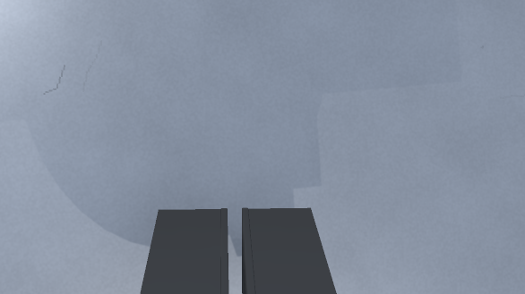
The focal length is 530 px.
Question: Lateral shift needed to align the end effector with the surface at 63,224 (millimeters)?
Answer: left 40 millimeters

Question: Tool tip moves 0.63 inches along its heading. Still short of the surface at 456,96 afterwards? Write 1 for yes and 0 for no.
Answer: 1

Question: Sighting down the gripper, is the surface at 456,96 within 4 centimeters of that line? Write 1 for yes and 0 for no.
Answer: 0

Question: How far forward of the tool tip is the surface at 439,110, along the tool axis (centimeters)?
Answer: approx. 2.6 centimeters

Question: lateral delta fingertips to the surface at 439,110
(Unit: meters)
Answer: right 0.052 meters

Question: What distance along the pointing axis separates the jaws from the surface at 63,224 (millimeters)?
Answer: approx. 8 millimeters

